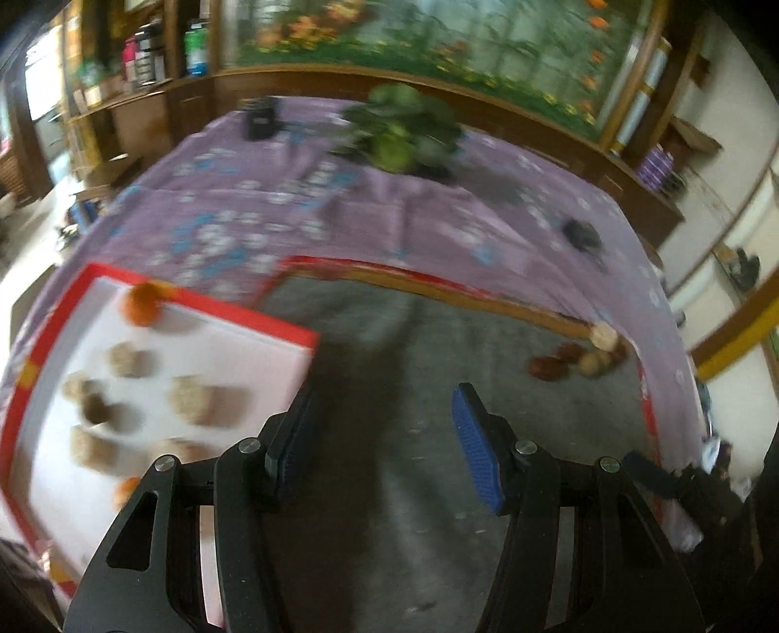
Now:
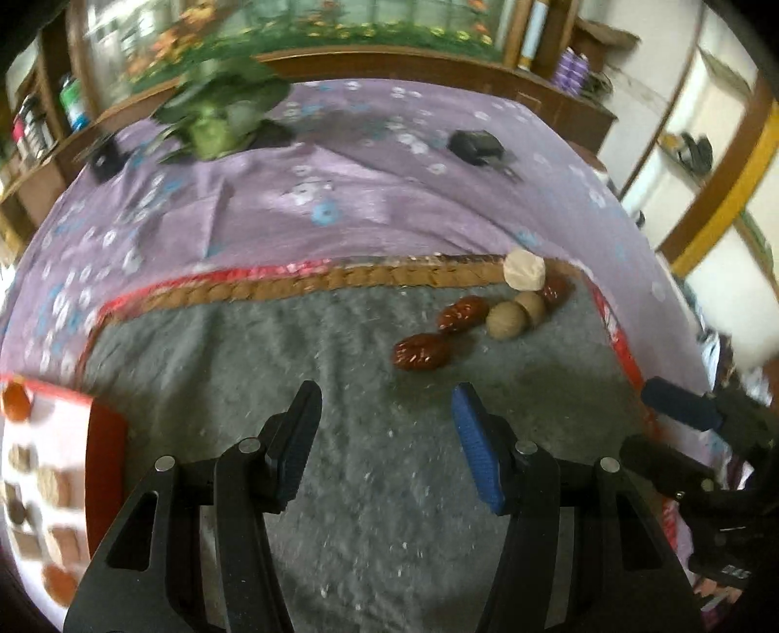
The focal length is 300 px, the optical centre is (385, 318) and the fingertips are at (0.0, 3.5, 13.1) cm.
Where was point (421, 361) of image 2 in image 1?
[541, 374]
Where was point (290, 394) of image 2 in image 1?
[465, 372]
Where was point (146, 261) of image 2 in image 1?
[335, 236]
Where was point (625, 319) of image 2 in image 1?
[653, 388]
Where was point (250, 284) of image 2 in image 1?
[443, 290]
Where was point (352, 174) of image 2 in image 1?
[502, 230]
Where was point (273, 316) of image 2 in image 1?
[459, 318]
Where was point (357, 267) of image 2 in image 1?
[512, 303]
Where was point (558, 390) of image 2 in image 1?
[609, 418]
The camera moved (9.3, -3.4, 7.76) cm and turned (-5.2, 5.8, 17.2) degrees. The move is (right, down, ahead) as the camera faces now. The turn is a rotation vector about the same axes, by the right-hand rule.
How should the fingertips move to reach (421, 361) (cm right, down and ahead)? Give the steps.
In image 1: (541, 374)
Lens distortion: too large to triangulate
Depth ≈ 15.2 cm
Right of the camera = (x - centre x) * depth / focal length = (421 - 385) * 15.2 / 300 = 1.8 cm
Down from the camera = (y - centre y) * depth / focal length = (361 - 318) * 15.2 / 300 = 2.2 cm
From the fingertips = (right, down, depth) - fingertips = (1.8, 2.2, 15.2) - (0.0, 3.5, 13.1) = (1.8, -1.3, 2.1) cm
Would closing now pinch that exact spot? no
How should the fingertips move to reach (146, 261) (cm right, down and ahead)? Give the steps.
In image 1: (335, 236)
Lens distortion: too large to triangulate
Depth ≈ 18.5 cm
Right of the camera ≈ -19.6 cm
Down from the camera ≈ -4.7 cm
From the fingertips = (right, down, depth) - fingertips = (-19.6, -4.7, 18.5) - (0.0, 3.5, 13.1) = (-19.6, -8.2, 5.4) cm
Would closing now pinch that exact spot? no
